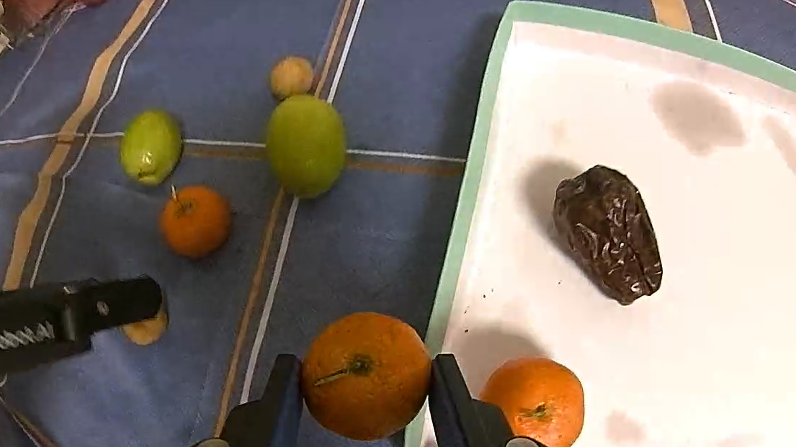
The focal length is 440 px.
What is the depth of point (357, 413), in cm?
10.4
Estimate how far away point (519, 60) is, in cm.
21.3
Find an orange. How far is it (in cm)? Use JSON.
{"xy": [364, 381], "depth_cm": 10.5}
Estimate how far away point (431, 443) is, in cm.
15.5
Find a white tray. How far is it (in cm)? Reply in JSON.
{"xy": [721, 335], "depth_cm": 14.0}
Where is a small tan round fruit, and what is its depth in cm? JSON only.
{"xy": [292, 75], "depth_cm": 23.1}
